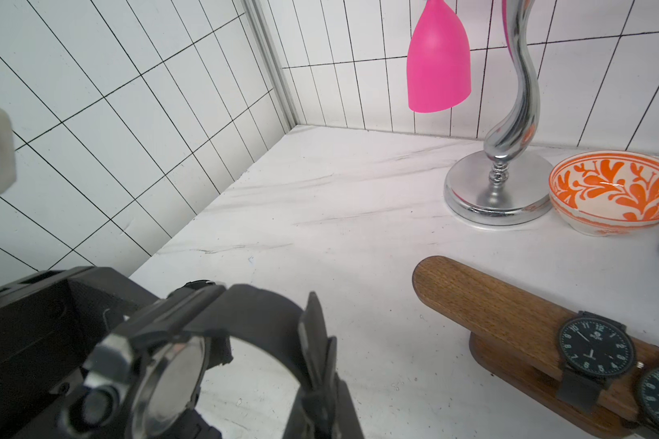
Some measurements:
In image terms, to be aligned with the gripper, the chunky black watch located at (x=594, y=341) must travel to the left.
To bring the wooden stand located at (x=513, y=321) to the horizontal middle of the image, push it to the left.
